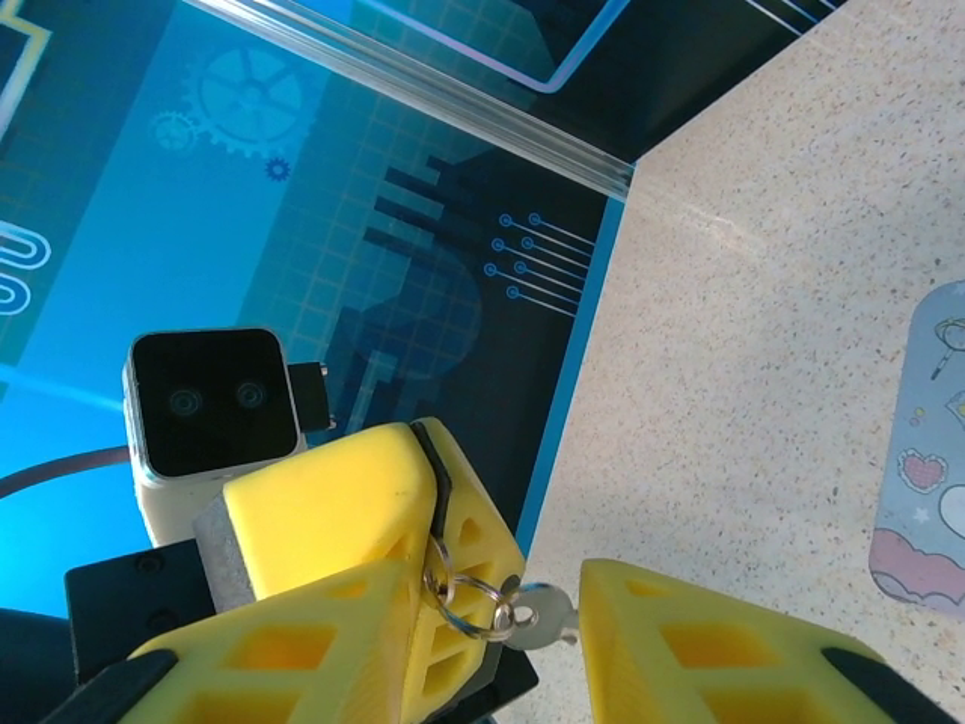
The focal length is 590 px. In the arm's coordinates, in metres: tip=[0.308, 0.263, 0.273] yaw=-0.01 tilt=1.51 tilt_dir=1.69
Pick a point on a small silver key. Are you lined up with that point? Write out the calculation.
Small silver key: at (546, 611)
Where the gripper would land if it went straight down: (493, 587)
Gap right in the image ≈ -0.001 m
Gap up in the image ≈ -0.001 m
Image right, in the arm's axes = (cos(yaw), sin(yaw)) = (cos(-0.01), sin(-0.01)) = (1.000, -0.010)
Image up, in the arm's axes = (-sin(yaw), cos(yaw)) = (0.010, 1.000)
Move = gap right · image right + gap up · image up = -0.001 · (1.000, -0.010) + (-0.001) · (0.010, 1.000) = (-0.001, -0.001) m
New position = tip + move = (0.308, 0.263) + (-0.001, -0.001) = (0.307, 0.262) m
Distance to move = √((-0.001)² + (-0.001)²) = 0.001 m
Lined up (within 0.02 m)? 0.001 < 0.02, so yes
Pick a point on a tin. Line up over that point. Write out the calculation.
Tin: at (928, 483)
Where the gripper would land if it went straight down: (493, 587)
Gap right in the image ≈ -0.003 m
Gap up in the image ≈ 0.100 m
Image right, in the arm's axes = (cos(yaw), sin(yaw)) = (cos(-0.01), sin(-0.01)) = (1.000, -0.010)
Image up, in the arm's axes = (-sin(yaw), cos(yaw)) = (0.010, 1.000)
Move = gap right · image right + gap up · image up = -0.003 · (1.000, -0.010) + 0.100 · (0.010, 1.000) = (-0.002, 0.100) m
New position = tip + move = (0.308, 0.263) + (-0.002, 0.100) = (0.306, 0.363) m
Distance to move = √((-0.002)² + 0.100²) = 0.100 m
Lined up already (within 0.02 m)? 0.100 ≥ 0.02, so no
